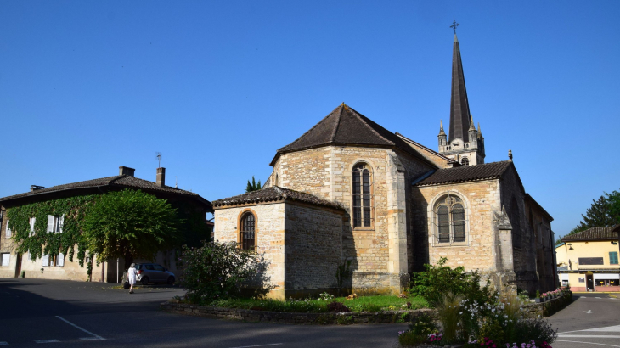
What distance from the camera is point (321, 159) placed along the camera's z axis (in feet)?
70.0

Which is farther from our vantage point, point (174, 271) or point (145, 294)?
point (174, 271)

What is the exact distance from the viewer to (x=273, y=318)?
13250mm

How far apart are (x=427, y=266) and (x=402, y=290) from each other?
1.55 metres

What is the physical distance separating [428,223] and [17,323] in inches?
674

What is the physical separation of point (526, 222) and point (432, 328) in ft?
64.5

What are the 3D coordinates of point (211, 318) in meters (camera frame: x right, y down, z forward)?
(-3.03, 4.48, 14.09)

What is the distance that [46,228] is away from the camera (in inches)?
1283

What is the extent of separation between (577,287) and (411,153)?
36.0m

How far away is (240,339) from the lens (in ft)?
33.4

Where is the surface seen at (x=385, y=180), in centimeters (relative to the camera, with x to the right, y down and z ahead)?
(351, 30, 2128)

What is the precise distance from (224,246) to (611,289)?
4496 centimetres

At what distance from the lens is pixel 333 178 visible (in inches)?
824

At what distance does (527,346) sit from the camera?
7.36 meters

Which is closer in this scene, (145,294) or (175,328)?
(175,328)

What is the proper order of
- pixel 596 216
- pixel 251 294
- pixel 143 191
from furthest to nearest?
pixel 596 216 > pixel 143 191 > pixel 251 294

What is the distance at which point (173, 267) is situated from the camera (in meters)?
32.7

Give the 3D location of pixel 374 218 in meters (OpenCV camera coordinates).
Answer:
(2.94, 2.05, 20.91)

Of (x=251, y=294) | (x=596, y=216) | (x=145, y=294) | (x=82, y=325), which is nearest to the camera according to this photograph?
(x=82, y=325)

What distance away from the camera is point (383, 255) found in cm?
2053

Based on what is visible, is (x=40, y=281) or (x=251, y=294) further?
(x=40, y=281)

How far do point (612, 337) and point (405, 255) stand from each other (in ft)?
32.0

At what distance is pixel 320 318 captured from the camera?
13094 millimetres
